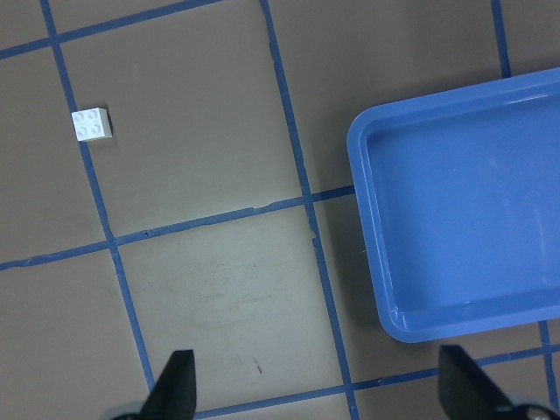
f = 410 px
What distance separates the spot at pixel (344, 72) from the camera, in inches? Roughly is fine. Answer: 18 inches.
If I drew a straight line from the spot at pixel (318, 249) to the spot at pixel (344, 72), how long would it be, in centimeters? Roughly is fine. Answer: 20 centimeters
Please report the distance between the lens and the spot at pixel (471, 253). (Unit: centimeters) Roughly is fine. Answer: 47 centimeters from the camera.
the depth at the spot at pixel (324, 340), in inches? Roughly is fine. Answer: 19 inches.
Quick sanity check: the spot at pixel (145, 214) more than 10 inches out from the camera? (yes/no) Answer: yes
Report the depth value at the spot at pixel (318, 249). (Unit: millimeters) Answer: The spot at pixel (318, 249) sits about 479 millimeters away.
